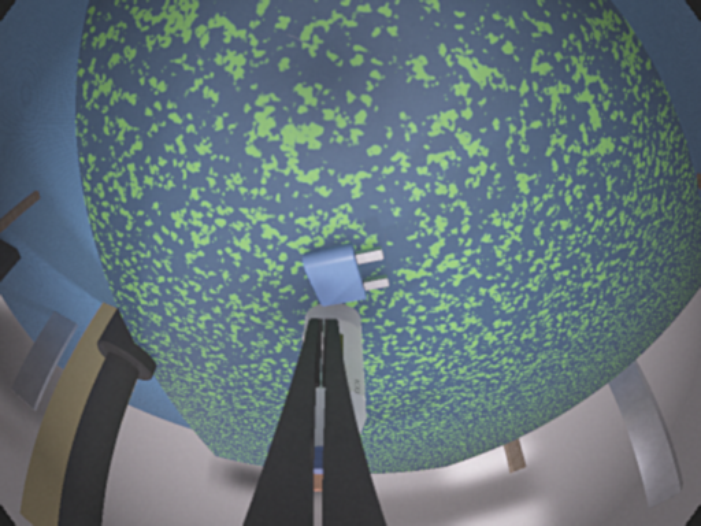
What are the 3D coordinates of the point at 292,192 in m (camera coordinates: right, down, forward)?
(-0.030, -0.037, 0.132)

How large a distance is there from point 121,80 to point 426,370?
0.344m

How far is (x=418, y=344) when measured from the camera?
0.222 metres

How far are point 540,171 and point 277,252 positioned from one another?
0.548 ft

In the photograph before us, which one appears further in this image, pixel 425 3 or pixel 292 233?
pixel 292 233

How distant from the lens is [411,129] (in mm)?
112

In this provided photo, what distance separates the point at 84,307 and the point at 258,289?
2.221 m

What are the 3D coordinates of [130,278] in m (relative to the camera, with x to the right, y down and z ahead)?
(-0.185, 0.013, 0.168)

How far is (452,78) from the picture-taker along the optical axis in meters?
0.095

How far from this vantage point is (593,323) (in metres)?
0.234

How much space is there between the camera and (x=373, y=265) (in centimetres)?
16.3

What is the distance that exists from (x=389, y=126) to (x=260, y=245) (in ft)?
0.324

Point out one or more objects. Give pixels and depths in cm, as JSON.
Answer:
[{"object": "plug", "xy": [341, 273], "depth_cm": 14.9}]

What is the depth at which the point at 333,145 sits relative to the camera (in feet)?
0.384

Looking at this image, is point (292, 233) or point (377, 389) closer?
point (292, 233)

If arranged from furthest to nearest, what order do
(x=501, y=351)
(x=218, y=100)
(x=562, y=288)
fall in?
(x=501, y=351)
(x=562, y=288)
(x=218, y=100)

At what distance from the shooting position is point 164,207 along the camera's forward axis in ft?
0.433

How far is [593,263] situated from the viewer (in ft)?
0.552
